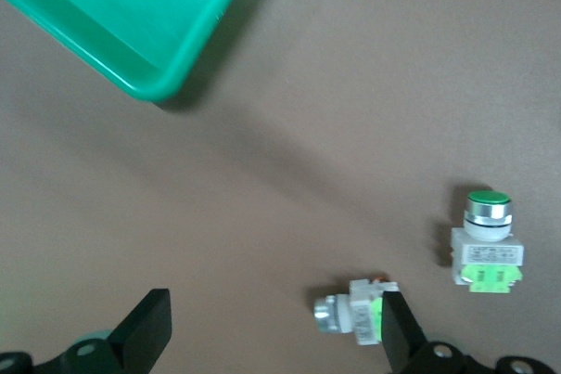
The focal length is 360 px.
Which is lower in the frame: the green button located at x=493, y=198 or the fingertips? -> In the frame, the fingertips appear lower than the green button located at x=493, y=198.
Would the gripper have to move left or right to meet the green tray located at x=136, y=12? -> left
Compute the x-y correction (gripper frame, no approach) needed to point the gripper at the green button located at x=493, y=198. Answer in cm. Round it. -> Move the gripper 13 cm to the right and 4 cm up.
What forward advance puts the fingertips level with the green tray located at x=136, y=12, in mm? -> Roughly 103 mm.
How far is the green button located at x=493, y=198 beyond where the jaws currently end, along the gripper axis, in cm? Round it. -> 7 cm or so.
